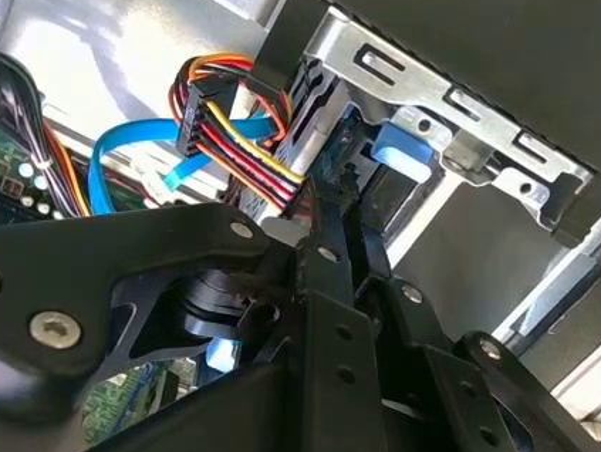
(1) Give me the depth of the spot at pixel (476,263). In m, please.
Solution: Maybe 0.230 m.
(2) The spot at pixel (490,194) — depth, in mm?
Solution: I'd estimate 248 mm.
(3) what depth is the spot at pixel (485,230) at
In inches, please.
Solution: 9.4 in from the camera.
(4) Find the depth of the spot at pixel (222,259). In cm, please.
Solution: I'd say 10.8 cm.
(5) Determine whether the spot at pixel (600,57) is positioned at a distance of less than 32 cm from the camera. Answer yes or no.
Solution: yes
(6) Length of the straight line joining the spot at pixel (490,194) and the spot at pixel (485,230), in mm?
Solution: Best guess: 20 mm.
